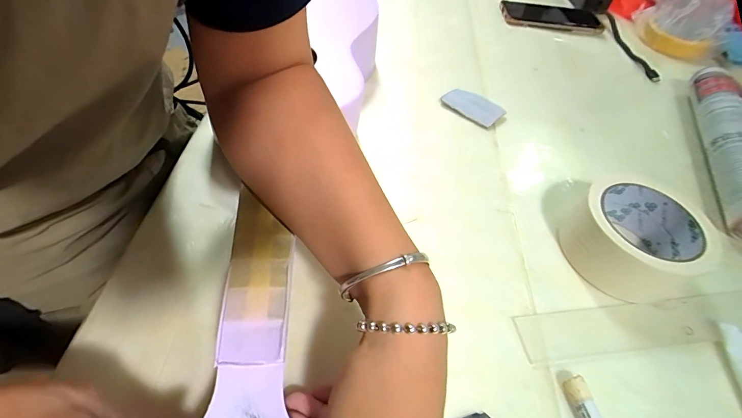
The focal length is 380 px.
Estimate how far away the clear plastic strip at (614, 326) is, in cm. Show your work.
Edges: (519, 340), (708, 318)
Actual size: about 14.5 cm
Size in pixels = sqrt((708 - 519)^2 + (340 - 318)^2) = 190 px
Distance = focal length * actual size / size in pixels = 380 * 14.5 / 190 = 29.0 cm
